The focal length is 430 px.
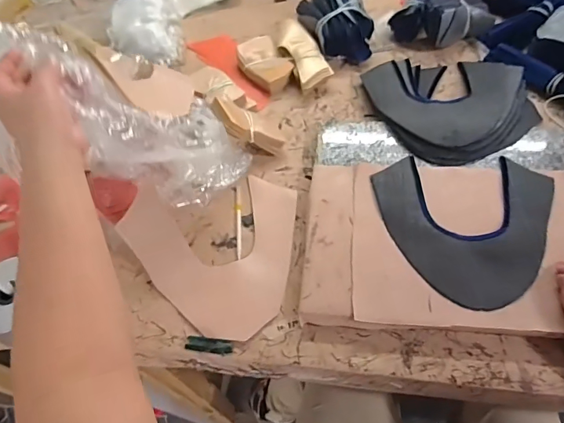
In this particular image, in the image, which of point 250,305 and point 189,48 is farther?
point 189,48

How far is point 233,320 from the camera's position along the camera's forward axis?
501 millimetres

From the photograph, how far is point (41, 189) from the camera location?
1.202ft

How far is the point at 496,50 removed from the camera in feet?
2.234

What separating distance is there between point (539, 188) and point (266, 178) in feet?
1.182

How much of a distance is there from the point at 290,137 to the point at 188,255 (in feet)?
0.791

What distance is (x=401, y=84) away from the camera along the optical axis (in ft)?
2.131

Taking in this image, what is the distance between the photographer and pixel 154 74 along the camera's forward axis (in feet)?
1.953

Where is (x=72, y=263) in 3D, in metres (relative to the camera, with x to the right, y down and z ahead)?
(-0.170, 0.043, 0.354)

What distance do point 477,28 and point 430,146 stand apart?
0.918ft

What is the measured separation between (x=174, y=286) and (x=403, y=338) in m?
0.279

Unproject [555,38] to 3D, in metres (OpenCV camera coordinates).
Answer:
(0.424, -0.269, 0.648)

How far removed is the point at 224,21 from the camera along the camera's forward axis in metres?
0.808

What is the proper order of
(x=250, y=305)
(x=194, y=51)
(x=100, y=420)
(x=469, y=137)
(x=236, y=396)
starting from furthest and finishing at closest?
(x=236, y=396), (x=194, y=51), (x=469, y=137), (x=250, y=305), (x=100, y=420)

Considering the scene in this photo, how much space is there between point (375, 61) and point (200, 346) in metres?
0.531

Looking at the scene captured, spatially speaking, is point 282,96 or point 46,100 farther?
point 282,96

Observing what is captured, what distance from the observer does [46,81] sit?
392mm

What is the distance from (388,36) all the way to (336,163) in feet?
0.980

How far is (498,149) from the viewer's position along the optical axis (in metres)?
0.580

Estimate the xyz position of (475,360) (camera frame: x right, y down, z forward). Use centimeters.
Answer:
(21.0, 16.2, 45.6)

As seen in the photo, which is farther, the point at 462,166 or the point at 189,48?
the point at 189,48

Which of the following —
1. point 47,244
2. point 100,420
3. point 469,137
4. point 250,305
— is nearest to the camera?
point 100,420

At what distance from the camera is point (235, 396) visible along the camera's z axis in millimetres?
1073
